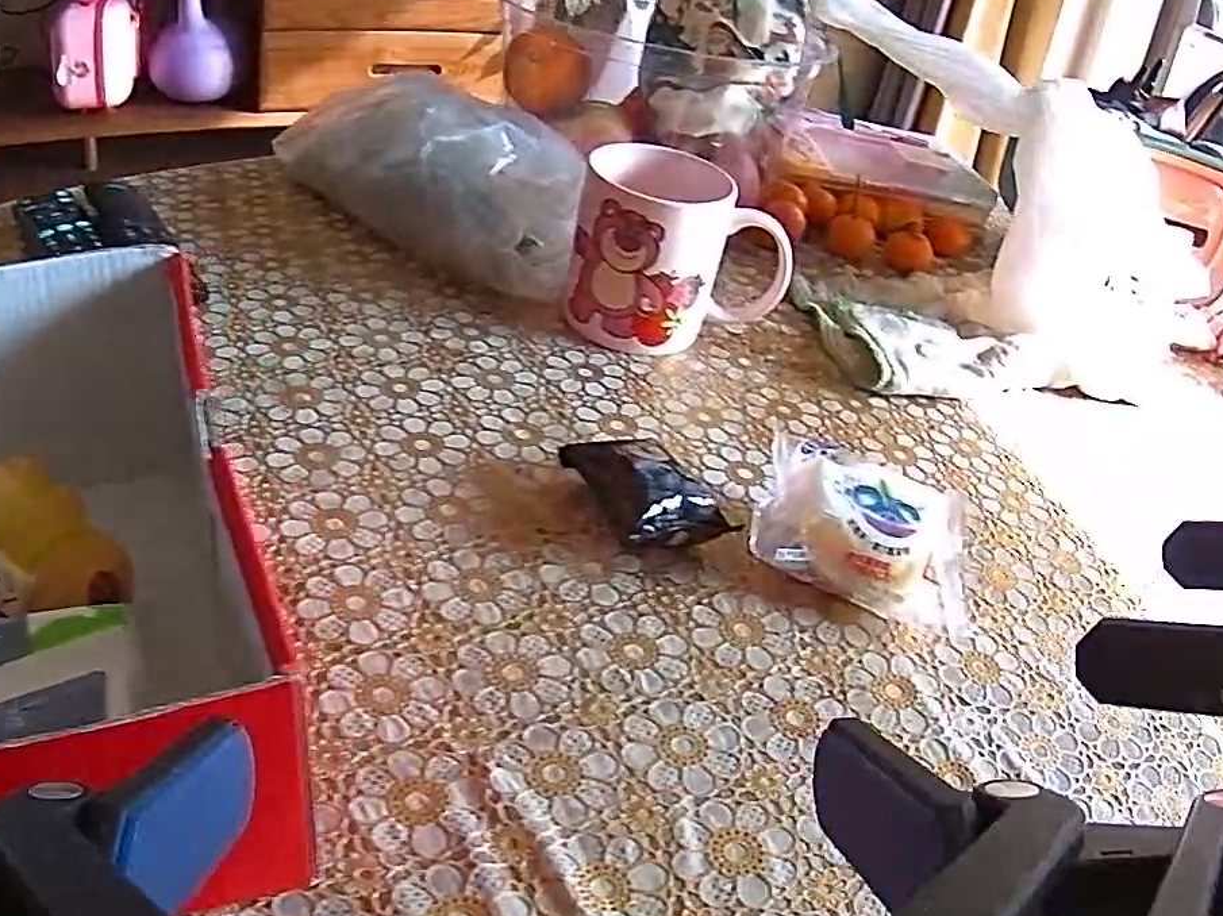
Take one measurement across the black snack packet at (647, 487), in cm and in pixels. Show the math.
True size ≈ 3.9 cm
Edges: (604, 520), (679, 464)
Size in the image = sqrt((679 - 604)^2 + (520 - 464)^2) = 94 px
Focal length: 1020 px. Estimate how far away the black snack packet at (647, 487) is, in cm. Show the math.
Distance = focal length * true size / size in the image = 1020 * 3.9 / 94 = 42.3 cm
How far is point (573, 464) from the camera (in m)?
0.442
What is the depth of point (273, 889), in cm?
28.3
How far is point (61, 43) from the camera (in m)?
1.438
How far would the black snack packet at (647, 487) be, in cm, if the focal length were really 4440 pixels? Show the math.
Distance = focal length * true size / size in the image = 4440 * 3.9 / 94 = 184.2 cm
